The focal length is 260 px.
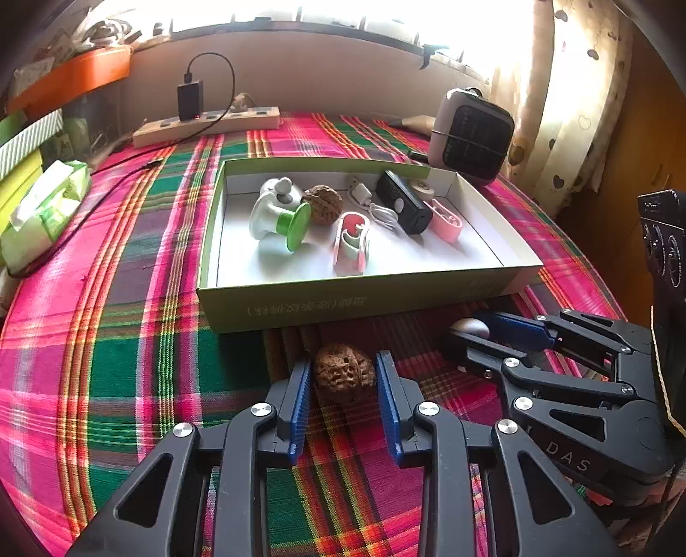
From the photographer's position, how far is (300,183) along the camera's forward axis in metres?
0.22

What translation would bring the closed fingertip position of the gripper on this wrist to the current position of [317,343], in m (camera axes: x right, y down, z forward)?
(-0.012, -0.006, 0.007)

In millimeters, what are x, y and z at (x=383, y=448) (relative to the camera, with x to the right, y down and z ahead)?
(20, 75, 106)

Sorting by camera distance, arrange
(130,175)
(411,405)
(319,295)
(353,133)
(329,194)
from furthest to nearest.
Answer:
(353,133)
(130,175)
(329,194)
(319,295)
(411,405)

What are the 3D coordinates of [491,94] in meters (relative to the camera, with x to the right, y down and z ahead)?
(0.349, -0.453, 0.415)

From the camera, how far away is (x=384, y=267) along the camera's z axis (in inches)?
7.13

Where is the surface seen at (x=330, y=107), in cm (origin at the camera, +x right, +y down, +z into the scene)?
(-2.5, -40.4, 48.7)

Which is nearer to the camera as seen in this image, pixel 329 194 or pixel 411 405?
pixel 411 405

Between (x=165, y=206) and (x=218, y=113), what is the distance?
261mm

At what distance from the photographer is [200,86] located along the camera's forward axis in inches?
11.13

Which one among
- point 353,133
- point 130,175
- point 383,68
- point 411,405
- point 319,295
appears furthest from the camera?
point 383,68

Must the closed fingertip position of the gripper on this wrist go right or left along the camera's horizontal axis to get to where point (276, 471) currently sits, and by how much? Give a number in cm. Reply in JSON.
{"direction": "left", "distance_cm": 2.8}

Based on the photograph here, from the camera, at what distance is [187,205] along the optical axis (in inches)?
7.75

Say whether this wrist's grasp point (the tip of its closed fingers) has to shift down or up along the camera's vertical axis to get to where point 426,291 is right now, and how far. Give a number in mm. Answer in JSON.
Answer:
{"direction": "up", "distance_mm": 34}

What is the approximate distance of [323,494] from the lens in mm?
89

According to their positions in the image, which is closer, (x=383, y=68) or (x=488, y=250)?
(x=488, y=250)

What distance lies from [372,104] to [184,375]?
0.63 m

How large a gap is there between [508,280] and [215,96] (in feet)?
1.98

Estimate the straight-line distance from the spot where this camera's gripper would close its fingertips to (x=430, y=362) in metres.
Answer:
0.05

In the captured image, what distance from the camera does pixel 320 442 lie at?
104 millimetres

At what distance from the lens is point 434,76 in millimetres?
459

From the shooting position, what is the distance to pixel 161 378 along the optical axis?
0.11 metres

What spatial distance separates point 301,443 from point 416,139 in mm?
544

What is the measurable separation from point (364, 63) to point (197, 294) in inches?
23.79

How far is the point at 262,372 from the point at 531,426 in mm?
119

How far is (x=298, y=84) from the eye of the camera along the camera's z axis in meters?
0.43

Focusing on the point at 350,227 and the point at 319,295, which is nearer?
the point at 319,295
